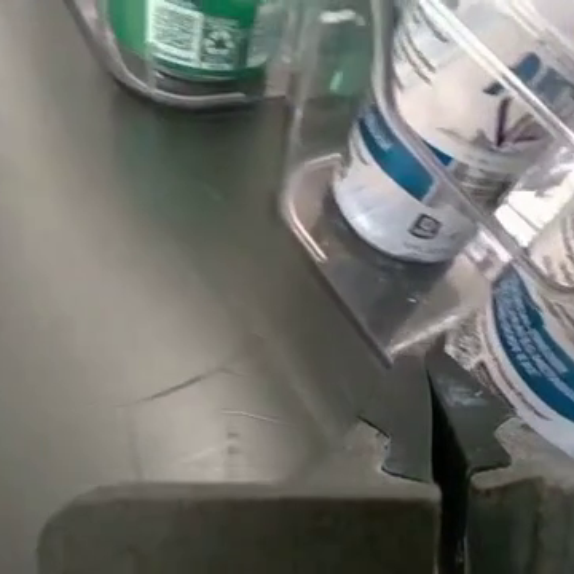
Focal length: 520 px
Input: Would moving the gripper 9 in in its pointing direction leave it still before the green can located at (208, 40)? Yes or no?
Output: no
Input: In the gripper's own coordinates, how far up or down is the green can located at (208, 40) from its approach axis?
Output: 2.9 in up
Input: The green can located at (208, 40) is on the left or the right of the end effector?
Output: left
